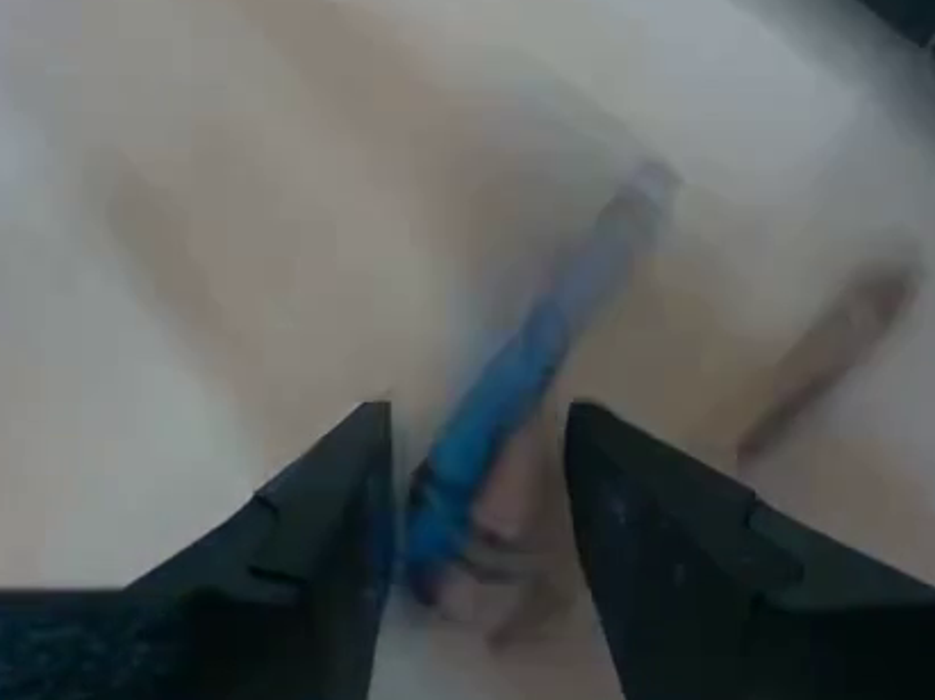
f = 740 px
Question: Does the brownish crayon at column 833, row 355 appear on the right-hand side relative to the gripper?
Answer: Yes.

Question: Work out how much the end effector should move sideways and vertically to point at the blue crayon at column 528, row 369.
Answer: 0.005 m to the right and 0.013 m up should do it.

Question: what depth is the brownish crayon at column 833, row 355 at
Answer: Its depth is about 0.103 m.

Question: In the wrist cam, what up/down offset separates the end effector's pointing axis from the brownish crayon at column 833, row 355?
Answer: Moving 0.014 m up aligns it.

